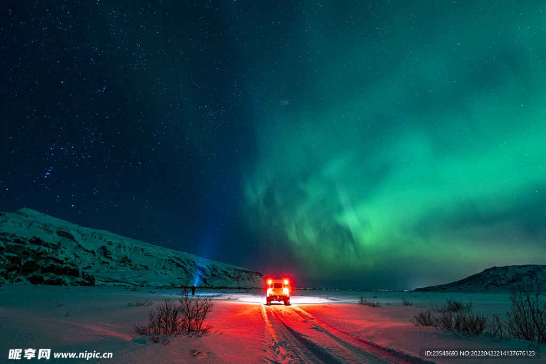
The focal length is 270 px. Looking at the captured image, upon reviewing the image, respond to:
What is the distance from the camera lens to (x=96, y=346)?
6.30 metres

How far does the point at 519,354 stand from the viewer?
635cm

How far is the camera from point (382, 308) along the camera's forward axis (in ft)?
70.5

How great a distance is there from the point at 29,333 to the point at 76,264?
261 ft

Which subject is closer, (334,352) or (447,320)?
(334,352)

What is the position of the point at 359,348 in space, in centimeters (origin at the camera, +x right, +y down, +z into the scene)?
(234, 450, 716)

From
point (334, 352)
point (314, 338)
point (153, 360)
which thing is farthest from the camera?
point (314, 338)

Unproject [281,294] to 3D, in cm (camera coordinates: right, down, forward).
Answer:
(77, 1057, 2483)

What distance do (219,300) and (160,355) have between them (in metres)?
24.9

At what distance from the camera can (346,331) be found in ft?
33.3

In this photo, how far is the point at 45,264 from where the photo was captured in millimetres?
61875

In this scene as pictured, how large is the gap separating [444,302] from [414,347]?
115 feet

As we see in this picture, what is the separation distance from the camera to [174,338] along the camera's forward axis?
758 cm

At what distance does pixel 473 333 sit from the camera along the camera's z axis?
859 centimetres

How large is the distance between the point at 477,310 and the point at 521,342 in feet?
54.6

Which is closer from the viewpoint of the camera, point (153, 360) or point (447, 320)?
point (153, 360)

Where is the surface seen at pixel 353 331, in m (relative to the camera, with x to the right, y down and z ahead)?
(3.12, 5.80, 10.32)

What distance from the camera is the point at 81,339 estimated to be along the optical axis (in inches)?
275

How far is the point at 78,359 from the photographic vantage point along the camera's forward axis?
5.21 m

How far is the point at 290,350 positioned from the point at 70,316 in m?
11.7

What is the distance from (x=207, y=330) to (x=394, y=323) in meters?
8.53

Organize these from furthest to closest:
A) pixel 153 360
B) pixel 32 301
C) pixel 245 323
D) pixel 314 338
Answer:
pixel 32 301
pixel 245 323
pixel 314 338
pixel 153 360

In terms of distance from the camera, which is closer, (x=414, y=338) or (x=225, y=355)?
(x=225, y=355)
